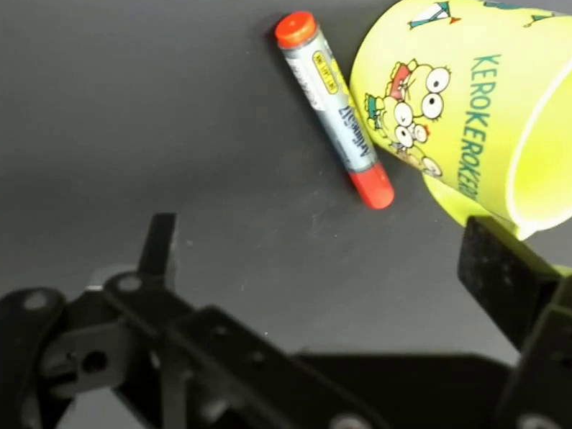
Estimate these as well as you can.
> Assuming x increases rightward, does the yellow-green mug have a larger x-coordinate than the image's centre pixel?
Yes.
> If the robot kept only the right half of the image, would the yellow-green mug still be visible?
Yes.
